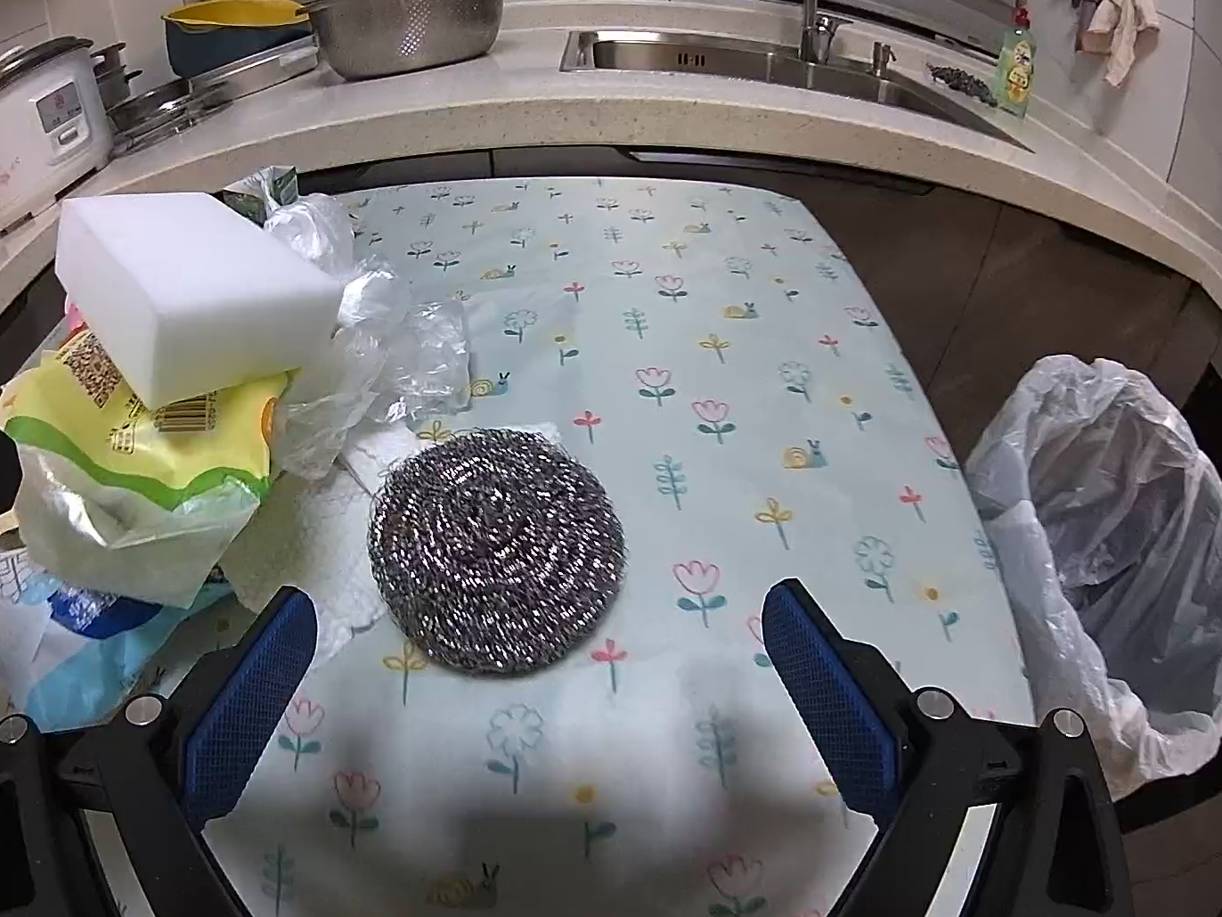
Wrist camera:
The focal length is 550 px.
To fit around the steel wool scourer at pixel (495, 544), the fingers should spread 7.3cm.
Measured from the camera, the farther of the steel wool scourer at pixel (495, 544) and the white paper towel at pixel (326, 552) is the white paper towel.
